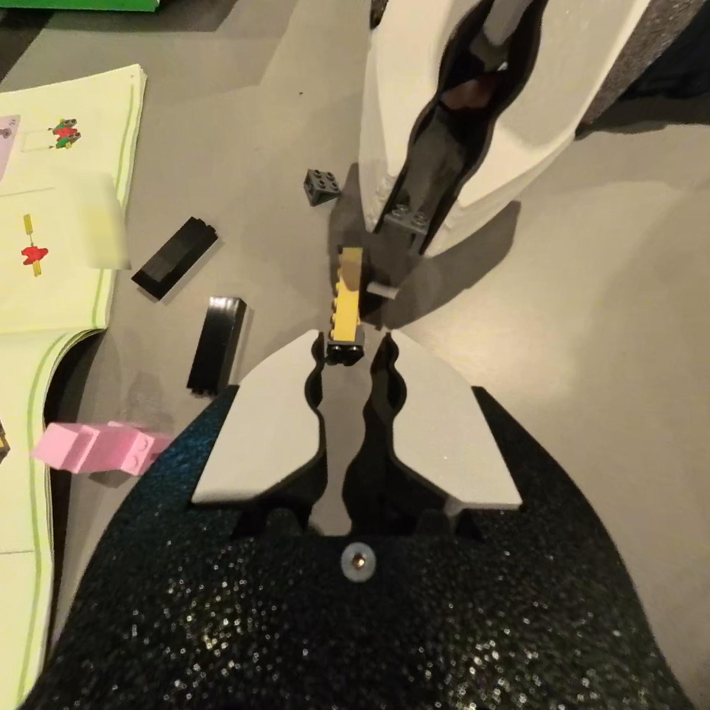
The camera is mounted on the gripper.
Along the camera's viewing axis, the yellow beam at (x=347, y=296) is 0.138 meters out.
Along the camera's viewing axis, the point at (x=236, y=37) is 0.224 meters out.
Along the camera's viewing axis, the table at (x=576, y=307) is 0.146 meters out.
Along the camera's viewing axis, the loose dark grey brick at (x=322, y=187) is 0.168 meters out.
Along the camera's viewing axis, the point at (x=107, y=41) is 0.235 meters out.
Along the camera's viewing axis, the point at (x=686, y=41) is 0.151 meters out.
